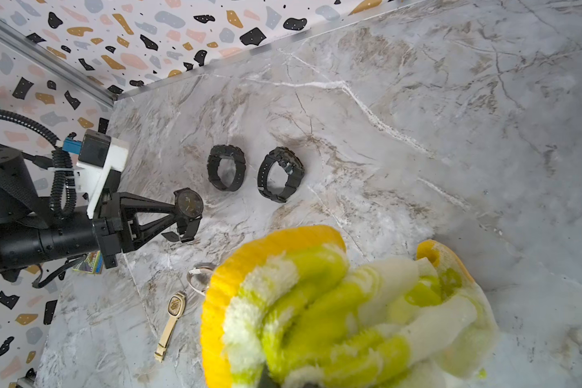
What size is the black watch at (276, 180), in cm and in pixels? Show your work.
Physical span ~ 8.3 cm
Opposite edges: (268, 198), (292, 151)
Apparent span = sqrt((292 - 268)**2 + (198 - 151)**2) = 53 px
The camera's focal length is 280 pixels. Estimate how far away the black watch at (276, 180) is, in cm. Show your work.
Distance = focal length * physical span / apparent span = 280 * 8.3 / 53 = 43.8 cm
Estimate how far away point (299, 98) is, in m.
0.495
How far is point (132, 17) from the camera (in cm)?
58.6
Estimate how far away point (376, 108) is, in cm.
42.1
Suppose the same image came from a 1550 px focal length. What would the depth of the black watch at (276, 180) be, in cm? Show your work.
Distance = focal length * physical span / apparent span = 1550 * 8.3 / 53 = 242.7 cm
